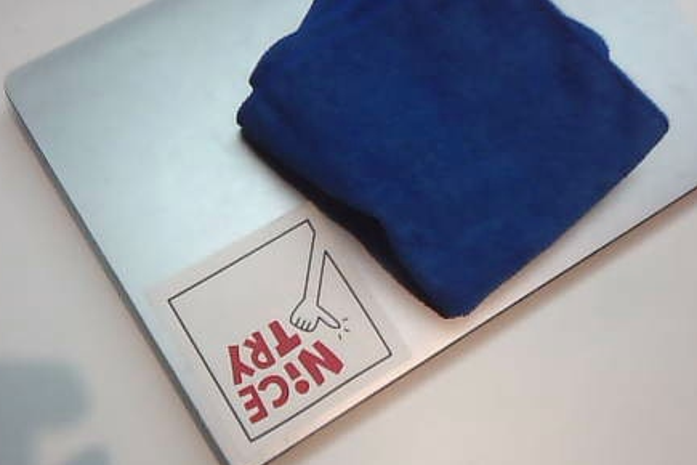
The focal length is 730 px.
true width of the sticker (m): 0.09
the blue rag camera range (m): 0.34
